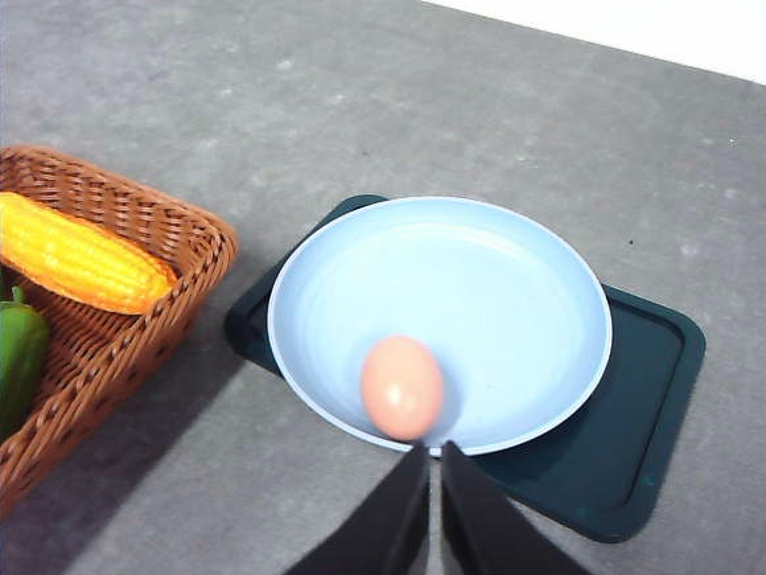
I'd like to know the width of the pinkish-brown egg located at (x=402, y=386). Give it in millimetres. Number only.
Answer:
42
From this vantage point, how far off is the light blue plate located at (x=527, y=291) in millimetres? Number only.
Answer:
388
What distance is there between the pinkish-brown egg located at (x=402, y=386) and the black tray located at (x=633, y=436) in millimetres? Number only.
Answer:
134
